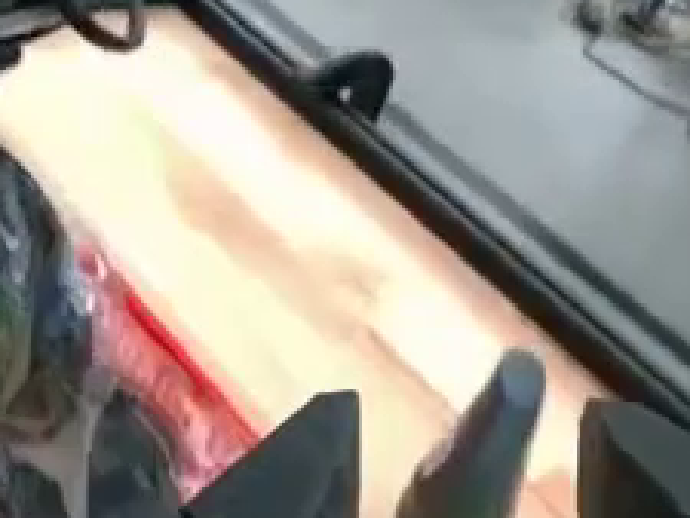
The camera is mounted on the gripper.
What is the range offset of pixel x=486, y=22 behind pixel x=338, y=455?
approximately 3.17 metres
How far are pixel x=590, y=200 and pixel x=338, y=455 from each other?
approximately 2.54 metres
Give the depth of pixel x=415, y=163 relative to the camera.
approximately 0.63 metres
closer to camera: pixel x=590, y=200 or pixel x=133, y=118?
pixel x=133, y=118
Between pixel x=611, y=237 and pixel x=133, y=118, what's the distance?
approximately 2.00 metres
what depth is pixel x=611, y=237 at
approximately 2.44 metres
